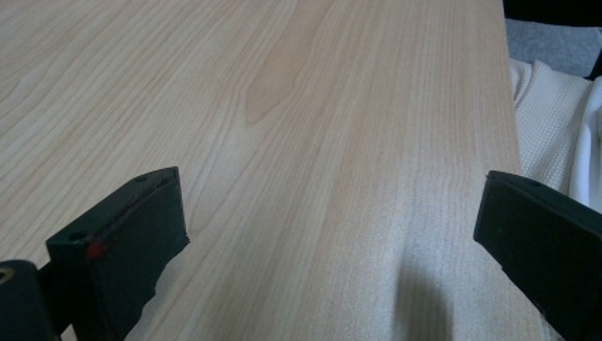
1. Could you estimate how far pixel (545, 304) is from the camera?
It's about 7.0 cm away.
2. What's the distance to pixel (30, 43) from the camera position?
That's 18.3 cm.
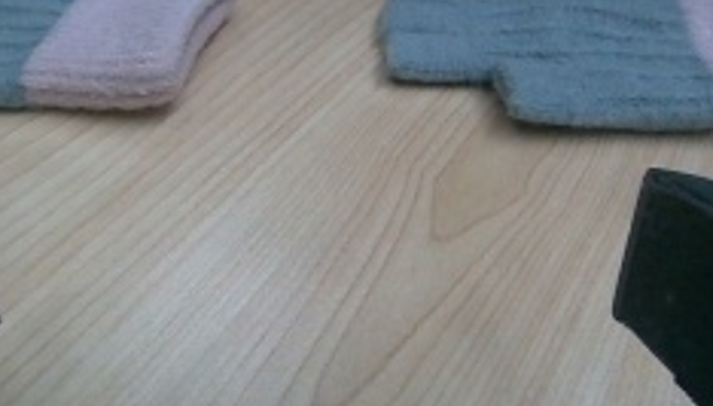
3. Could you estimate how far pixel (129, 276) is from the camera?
It's about 15.5 cm away.
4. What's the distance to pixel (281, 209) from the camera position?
That's 17.8 cm.
